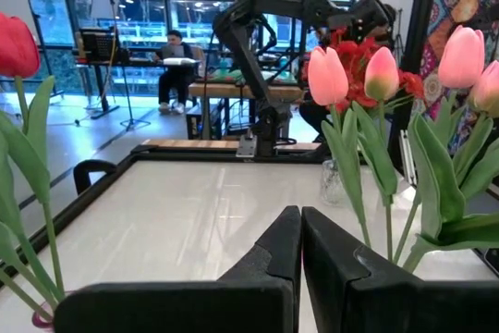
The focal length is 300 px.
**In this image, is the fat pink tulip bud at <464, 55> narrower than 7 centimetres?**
Yes.

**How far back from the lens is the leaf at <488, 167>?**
25.2 centimetres.

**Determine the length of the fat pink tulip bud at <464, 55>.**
4.7 centimetres.

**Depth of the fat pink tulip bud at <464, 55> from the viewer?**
23.6 centimetres.

